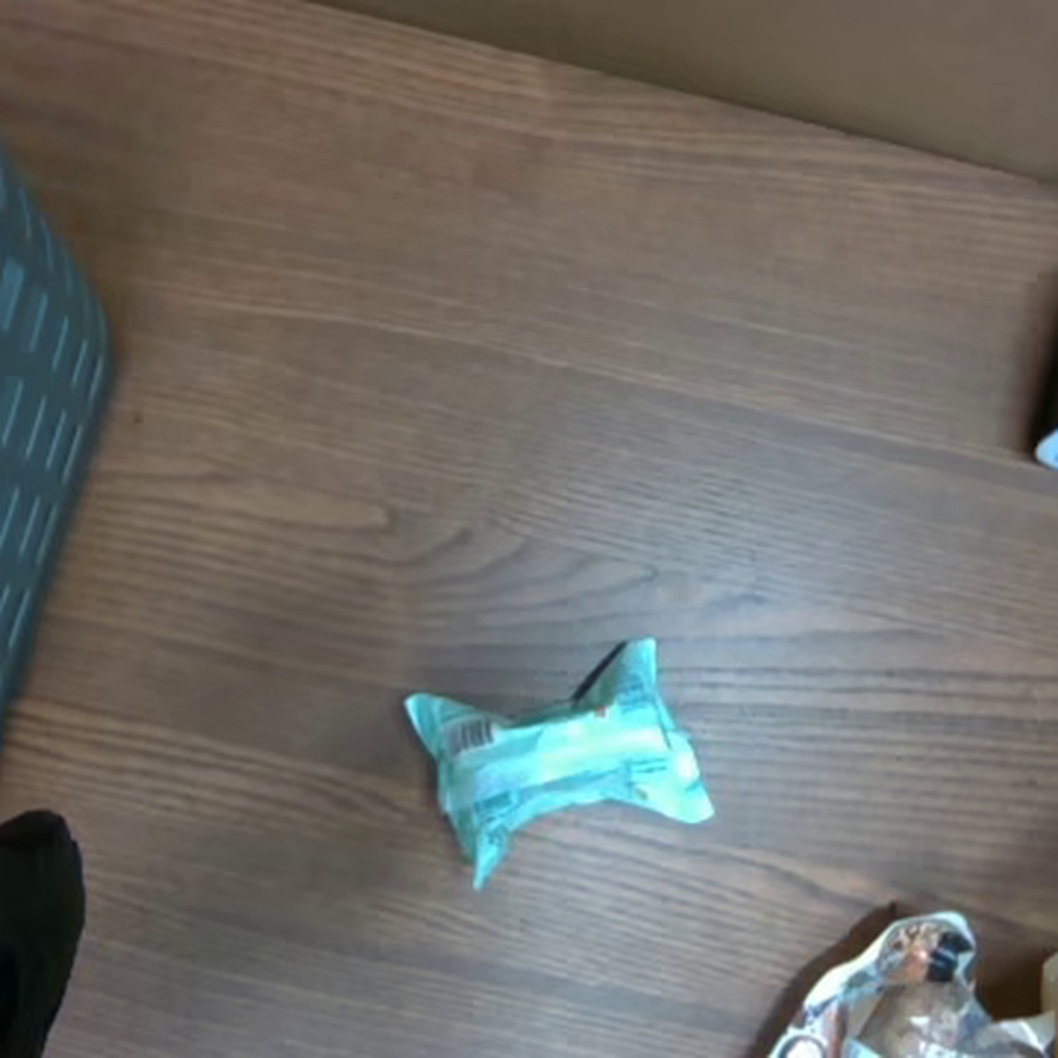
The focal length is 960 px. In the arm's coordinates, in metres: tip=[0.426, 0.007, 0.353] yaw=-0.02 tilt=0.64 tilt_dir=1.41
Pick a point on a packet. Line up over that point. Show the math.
Packet: at (598, 750)
Going straight down, the gripper lands at: (490, 739)
Error right in the image ≈ 0.046 m
Error up in the image ≈ -0.004 m
Image right, in the arm's axes = (cos(yaw), sin(yaw)) = (cos(-0.02), sin(-0.02)) = (1.000, -0.020)
Image up, in the arm's axes = (-sin(yaw), cos(yaw)) = (0.020, 1.000)
Move = error right × image right + error up × image up = 0.046 × (1.000, -0.020) + (-0.004) × (0.020, 1.000) = (0.046, -0.005) m
Target = tip + move = (0.426, 0.007) + (0.046, -0.005) = (0.472, 0.002) m
Length of the move = √(0.046² + (-0.005)²) = 0.046 m
Lined up to begin with (within 0.02 m)? 0.046 ≥ 0.02, so no
